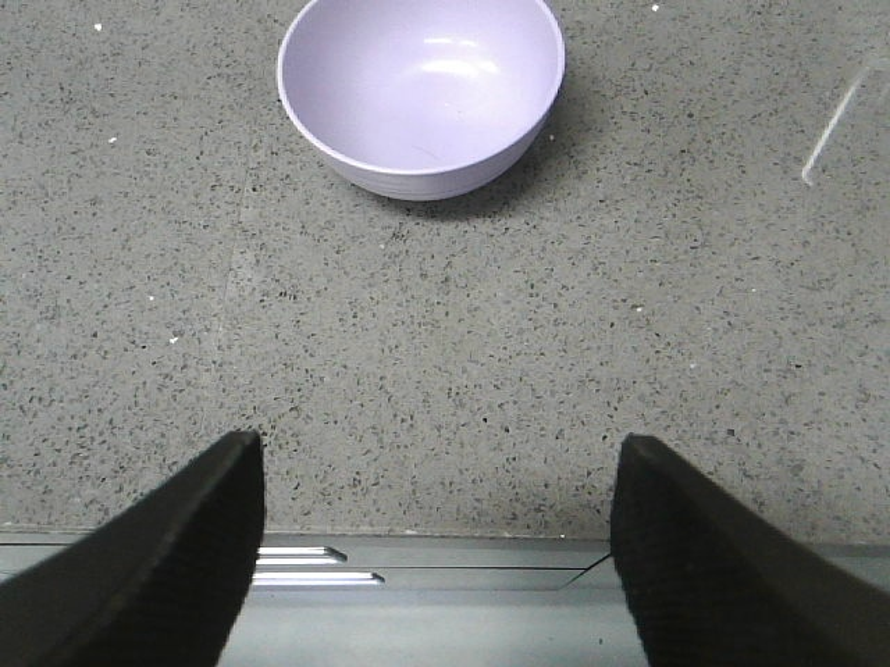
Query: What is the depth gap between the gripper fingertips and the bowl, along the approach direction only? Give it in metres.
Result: 0.281
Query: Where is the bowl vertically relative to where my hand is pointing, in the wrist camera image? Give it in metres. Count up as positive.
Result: 0.046
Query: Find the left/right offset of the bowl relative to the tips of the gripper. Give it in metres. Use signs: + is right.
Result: -0.009
